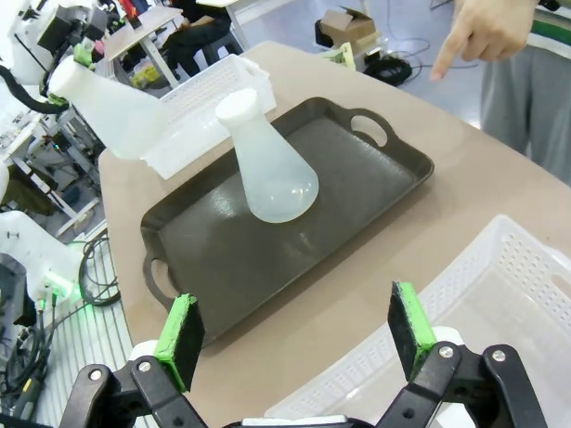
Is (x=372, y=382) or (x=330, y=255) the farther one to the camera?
(x=330, y=255)

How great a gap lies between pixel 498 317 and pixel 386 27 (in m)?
2.973

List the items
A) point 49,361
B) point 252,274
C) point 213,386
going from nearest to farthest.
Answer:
1. point 213,386
2. point 252,274
3. point 49,361

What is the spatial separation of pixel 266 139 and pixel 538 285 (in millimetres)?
330

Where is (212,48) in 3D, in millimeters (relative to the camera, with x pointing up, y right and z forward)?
(1388, -617, 2548)

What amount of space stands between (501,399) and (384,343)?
0.219 metres

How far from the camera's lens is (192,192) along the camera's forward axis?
1.820ft

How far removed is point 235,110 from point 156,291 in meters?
0.256

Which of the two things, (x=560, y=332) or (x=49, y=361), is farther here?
(x=49, y=361)

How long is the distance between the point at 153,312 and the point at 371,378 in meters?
0.313

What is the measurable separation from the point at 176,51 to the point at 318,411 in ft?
9.501

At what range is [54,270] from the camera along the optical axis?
69.9cm

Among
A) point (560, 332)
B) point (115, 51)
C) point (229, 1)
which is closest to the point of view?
point (560, 332)

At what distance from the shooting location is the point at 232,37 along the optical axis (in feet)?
8.512

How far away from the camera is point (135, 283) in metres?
0.494

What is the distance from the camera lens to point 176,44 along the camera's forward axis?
247.2 centimetres

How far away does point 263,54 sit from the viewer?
845 millimetres

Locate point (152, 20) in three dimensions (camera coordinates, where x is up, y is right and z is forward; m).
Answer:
(1.440, -0.989, 2.080)

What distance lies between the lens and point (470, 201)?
37.9 cm

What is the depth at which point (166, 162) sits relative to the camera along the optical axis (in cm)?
60.0

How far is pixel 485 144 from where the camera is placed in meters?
0.421

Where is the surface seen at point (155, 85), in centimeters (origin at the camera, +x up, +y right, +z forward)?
(146.7, -148.5, 346.1)

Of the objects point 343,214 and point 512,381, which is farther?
point 343,214
